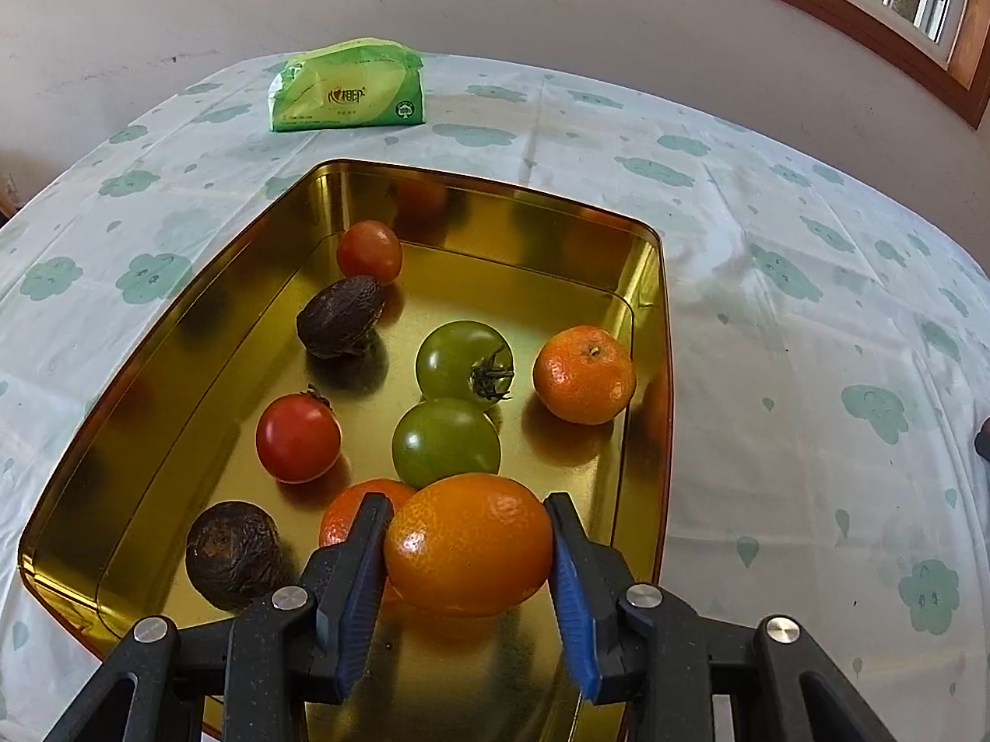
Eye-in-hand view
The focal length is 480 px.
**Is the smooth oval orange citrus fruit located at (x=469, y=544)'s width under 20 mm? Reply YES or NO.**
NO

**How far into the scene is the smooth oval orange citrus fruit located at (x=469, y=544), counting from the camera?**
approximately 92 mm

